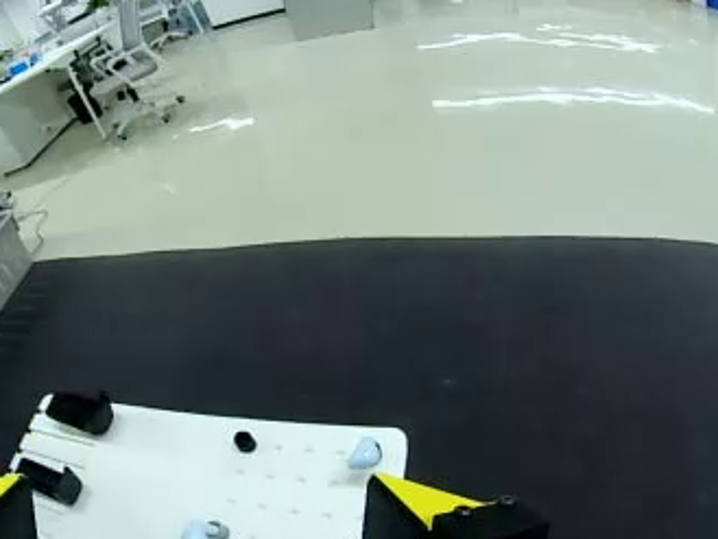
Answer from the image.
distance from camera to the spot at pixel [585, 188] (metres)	1.643
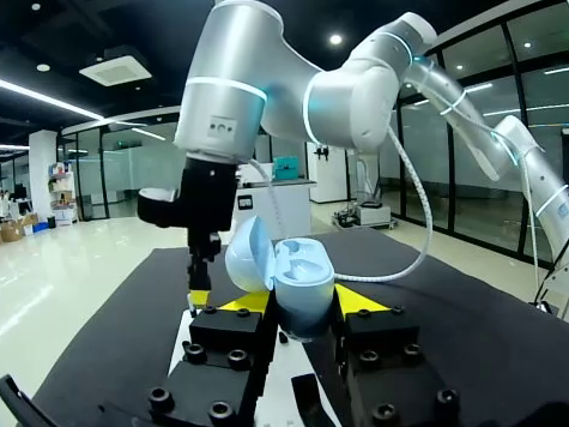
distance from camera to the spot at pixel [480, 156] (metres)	0.502
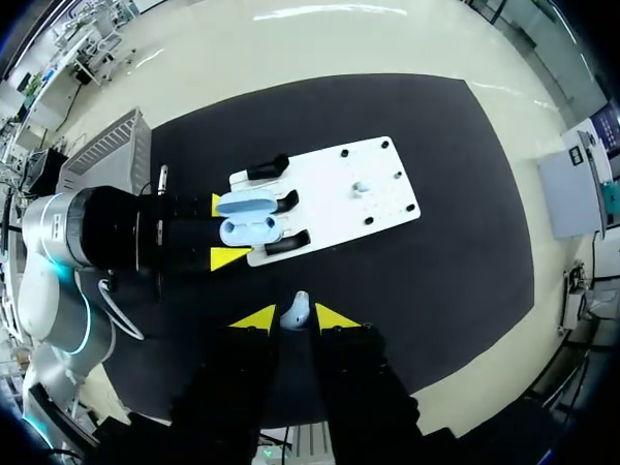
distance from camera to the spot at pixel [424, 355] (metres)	0.320
